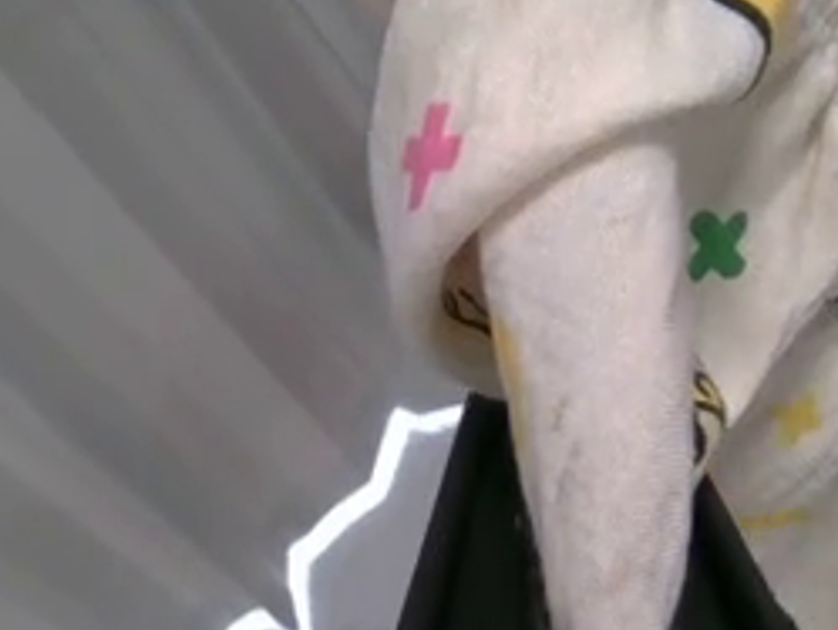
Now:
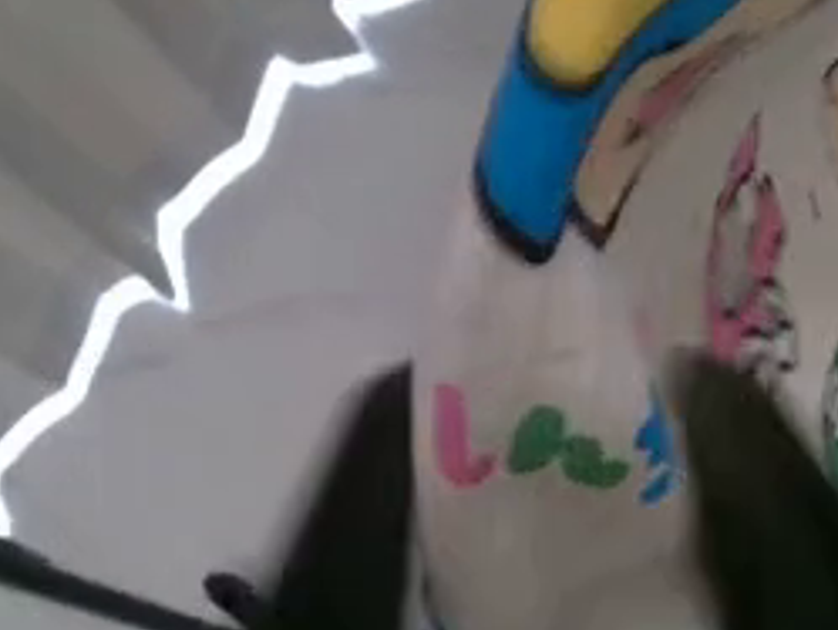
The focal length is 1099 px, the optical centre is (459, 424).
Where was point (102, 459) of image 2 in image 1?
out of view
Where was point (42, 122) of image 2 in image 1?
[189, 475]
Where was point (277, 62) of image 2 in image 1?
[393, 417]
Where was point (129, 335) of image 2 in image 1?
out of view
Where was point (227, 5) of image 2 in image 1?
[352, 371]
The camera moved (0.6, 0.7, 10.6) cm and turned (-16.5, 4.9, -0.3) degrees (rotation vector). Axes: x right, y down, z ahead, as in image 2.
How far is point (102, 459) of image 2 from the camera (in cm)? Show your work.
Match in image 1: out of view, so can't triangulate
Depth ≈ 138.9 cm
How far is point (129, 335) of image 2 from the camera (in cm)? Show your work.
Match in image 1: out of view, so can't triangulate
Depth ≈ 145.0 cm
